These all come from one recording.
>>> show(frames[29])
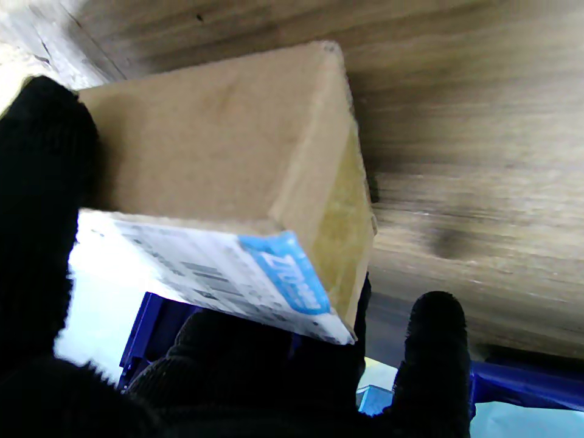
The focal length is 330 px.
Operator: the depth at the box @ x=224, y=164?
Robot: 2.5 inches.
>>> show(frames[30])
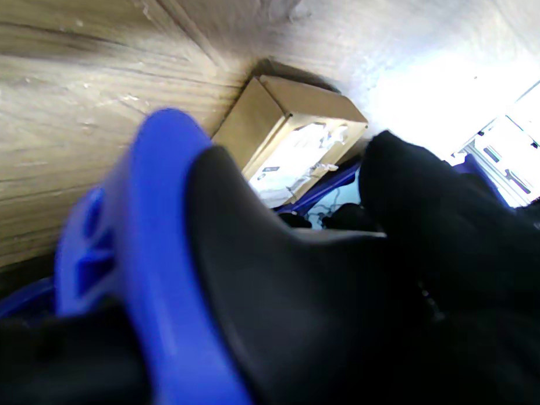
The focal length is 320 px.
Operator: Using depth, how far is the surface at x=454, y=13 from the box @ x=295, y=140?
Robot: 7.1 inches.
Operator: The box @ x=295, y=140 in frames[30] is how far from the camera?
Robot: 7.4 inches.
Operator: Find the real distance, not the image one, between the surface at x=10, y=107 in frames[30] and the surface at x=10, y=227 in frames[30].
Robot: 3.0 inches.
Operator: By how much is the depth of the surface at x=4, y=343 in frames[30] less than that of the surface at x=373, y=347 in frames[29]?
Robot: 13.2 inches.
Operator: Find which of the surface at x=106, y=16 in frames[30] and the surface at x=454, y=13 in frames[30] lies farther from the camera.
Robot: The surface at x=454, y=13 in frames[30].
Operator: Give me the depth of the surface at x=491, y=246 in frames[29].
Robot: 5.1 inches.
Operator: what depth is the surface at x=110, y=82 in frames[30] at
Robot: 4.9 inches.
